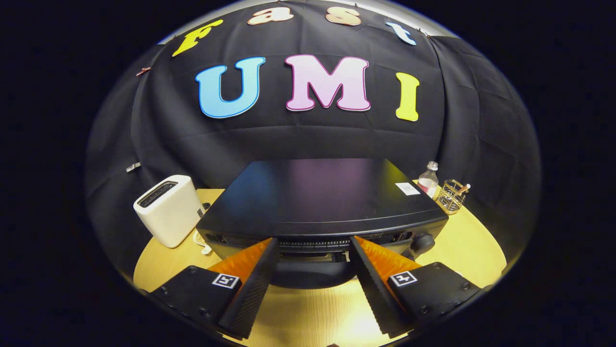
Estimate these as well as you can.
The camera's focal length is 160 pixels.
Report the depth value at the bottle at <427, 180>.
It's roughly 35.3cm from the lens.
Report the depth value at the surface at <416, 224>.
It's roughly 14.4cm from the lens.
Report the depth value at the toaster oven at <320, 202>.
It's roughly 19.0cm from the lens.
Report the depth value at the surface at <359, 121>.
It's roughly 63.8cm from the lens.
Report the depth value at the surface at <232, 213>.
It's roughly 17.0cm from the lens.
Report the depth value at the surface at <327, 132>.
It's roughly 64.4cm from the lens.
